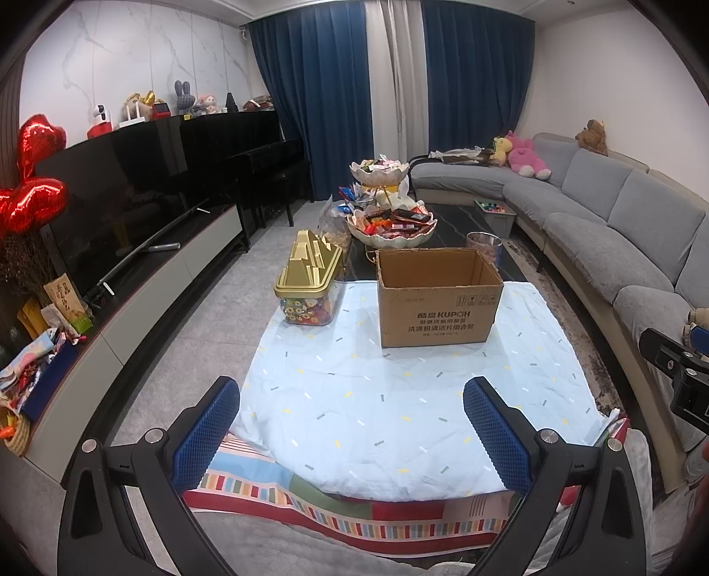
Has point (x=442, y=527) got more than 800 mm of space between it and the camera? No
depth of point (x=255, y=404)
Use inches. The depth is 18.2 in.
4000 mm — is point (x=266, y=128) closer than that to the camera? Yes
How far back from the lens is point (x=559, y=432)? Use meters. Close to 0.334 m.
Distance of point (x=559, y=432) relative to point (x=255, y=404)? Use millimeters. Estimated: 564 mm.
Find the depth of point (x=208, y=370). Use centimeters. Depth: 106.3 cm.
